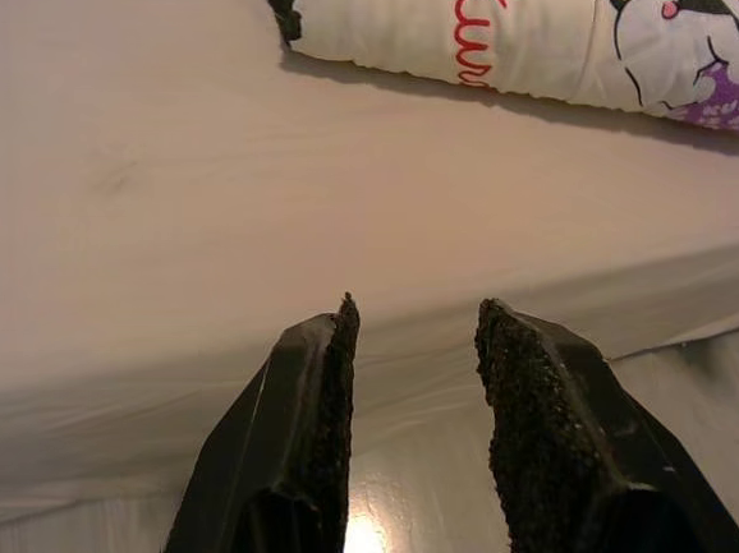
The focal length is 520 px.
[INFO] depth at pixel (684, 266): 36.9 cm.
[INFO] range to pixel (605, 371): 7.3 cm.
[INFO] estimated depth of pixel (225, 252): 30.2 cm.
